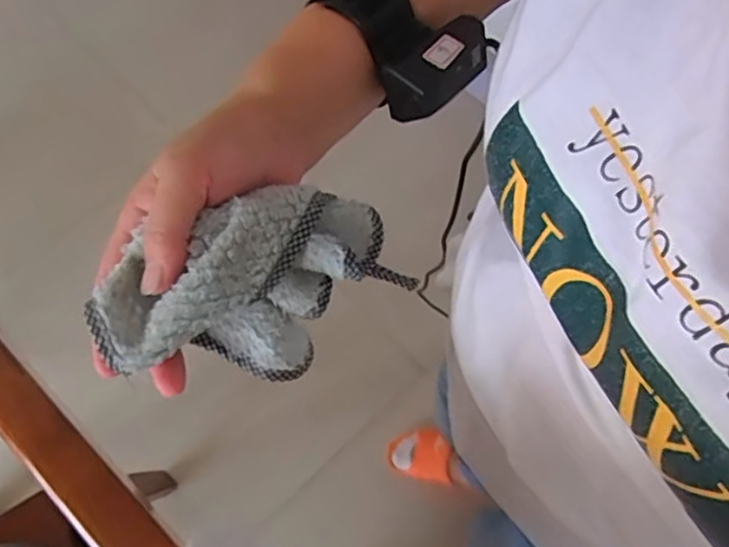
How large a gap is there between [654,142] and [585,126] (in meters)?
0.028

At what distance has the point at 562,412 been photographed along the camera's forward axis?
0.330 metres

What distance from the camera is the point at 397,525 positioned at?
129.4 cm

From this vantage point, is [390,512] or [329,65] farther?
[390,512]

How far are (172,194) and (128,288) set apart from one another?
0.164 feet

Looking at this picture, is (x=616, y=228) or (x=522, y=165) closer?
(x=616, y=228)

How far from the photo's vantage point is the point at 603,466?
31.9 centimetres

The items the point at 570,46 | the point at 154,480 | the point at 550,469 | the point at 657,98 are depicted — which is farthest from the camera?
the point at 154,480

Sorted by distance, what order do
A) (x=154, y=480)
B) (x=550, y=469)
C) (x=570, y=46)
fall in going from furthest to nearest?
1. (x=154, y=480)
2. (x=550, y=469)
3. (x=570, y=46)

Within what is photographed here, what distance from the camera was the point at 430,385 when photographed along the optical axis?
142.8 cm

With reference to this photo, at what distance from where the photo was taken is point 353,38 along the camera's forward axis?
0.359 m

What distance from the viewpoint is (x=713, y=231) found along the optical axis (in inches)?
7.43

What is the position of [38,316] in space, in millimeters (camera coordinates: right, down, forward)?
(-742, 98, 1486)

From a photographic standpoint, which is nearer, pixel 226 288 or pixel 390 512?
pixel 226 288

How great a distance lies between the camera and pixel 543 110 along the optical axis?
0.806 ft

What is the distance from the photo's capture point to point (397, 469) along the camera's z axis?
4.130 feet

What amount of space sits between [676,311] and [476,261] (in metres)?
0.213

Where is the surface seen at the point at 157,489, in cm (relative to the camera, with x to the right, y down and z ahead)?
(-38.5, 40.1, 121.4)

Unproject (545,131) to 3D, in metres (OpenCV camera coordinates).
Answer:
(0.068, -0.053, 0.245)

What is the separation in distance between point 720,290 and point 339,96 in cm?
23.5

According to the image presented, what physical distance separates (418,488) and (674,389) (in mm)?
1194

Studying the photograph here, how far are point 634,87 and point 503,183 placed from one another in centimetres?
6.7

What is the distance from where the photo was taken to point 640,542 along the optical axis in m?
0.333
